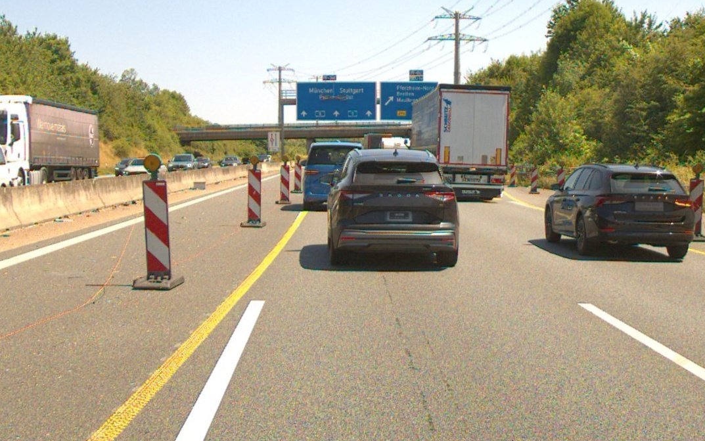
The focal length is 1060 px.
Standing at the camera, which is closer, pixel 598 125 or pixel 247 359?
pixel 247 359

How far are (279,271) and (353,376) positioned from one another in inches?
264

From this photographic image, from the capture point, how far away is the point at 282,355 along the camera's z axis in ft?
27.3

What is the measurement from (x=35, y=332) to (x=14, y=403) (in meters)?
2.71

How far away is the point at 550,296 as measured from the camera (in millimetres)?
12007

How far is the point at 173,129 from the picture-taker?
41.1 ft

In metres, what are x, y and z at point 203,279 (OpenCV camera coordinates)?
(-1.80, 0.68, 12.96)

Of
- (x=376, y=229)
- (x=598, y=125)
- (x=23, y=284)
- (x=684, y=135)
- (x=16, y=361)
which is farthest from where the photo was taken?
(x=598, y=125)

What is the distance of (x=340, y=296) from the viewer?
38.7 feet

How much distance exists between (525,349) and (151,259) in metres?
5.50

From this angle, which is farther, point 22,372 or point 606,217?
point 606,217

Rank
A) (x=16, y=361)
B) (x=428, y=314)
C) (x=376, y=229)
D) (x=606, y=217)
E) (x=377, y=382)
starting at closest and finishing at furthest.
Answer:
(x=377, y=382) → (x=16, y=361) → (x=428, y=314) → (x=376, y=229) → (x=606, y=217)

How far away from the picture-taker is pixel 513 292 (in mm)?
12154

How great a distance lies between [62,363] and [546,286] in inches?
264

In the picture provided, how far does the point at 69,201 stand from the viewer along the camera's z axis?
26218 millimetres

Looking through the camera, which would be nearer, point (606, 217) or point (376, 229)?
point (376, 229)

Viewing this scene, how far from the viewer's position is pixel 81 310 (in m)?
10.6

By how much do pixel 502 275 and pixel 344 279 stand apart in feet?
7.29

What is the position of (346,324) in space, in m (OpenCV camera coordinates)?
(-0.05, 0.92, 9.98)

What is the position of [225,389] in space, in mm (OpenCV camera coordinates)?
(-822, 1045, 7017)

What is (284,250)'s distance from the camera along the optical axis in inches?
680

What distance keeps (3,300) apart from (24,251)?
5729mm

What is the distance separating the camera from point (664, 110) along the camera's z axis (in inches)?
2071
